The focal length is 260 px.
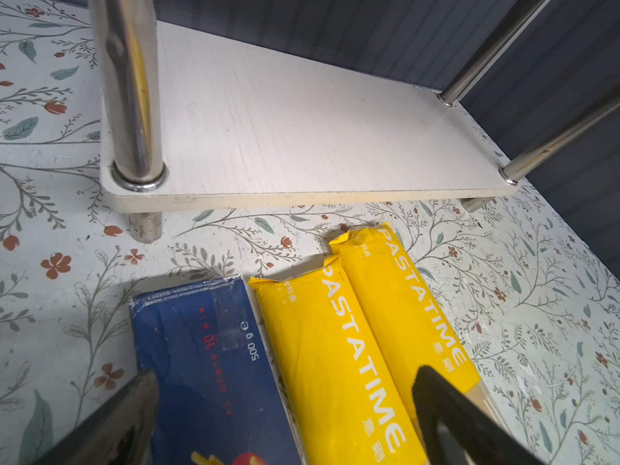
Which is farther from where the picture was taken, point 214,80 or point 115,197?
point 214,80

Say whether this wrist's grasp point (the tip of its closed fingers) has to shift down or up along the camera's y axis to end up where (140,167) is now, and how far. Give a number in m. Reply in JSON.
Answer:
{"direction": "up", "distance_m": 0.085}

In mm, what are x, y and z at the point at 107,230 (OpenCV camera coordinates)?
(-155, -1, 185)

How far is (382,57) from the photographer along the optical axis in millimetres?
606

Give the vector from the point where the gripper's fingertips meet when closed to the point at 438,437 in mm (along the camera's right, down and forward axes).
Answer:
(50, 9, -7)

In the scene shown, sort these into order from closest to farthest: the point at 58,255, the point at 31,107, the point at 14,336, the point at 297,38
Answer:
the point at 14,336 < the point at 58,255 < the point at 31,107 < the point at 297,38

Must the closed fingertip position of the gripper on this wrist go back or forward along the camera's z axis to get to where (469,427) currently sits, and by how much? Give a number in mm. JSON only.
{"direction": "back", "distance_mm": 21}

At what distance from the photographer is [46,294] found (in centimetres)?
15.0

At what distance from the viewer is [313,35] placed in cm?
49.7

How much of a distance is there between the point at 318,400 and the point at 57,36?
418 millimetres

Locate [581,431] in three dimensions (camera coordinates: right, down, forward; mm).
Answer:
(280, 193, 298)

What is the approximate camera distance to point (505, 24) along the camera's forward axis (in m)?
0.38

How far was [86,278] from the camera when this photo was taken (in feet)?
0.54

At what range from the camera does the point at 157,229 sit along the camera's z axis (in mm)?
191

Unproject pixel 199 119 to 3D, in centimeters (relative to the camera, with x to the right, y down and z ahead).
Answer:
(-8.6, -8.2, 19.5)

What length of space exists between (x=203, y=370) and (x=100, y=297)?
0.300 feet

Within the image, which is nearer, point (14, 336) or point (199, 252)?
point (14, 336)

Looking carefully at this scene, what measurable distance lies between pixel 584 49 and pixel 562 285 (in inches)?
19.06

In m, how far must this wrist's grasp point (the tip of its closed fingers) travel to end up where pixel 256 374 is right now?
0.07

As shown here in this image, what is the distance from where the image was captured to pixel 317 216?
0.29 m

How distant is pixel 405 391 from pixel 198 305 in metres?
0.17

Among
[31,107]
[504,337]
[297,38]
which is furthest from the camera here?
[297,38]

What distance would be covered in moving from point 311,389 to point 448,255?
0.869 feet

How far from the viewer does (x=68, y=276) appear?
0.16 metres

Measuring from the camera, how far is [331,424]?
16.8 centimetres

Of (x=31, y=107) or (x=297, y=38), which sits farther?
(x=297, y=38)

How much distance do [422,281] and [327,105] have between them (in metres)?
0.20
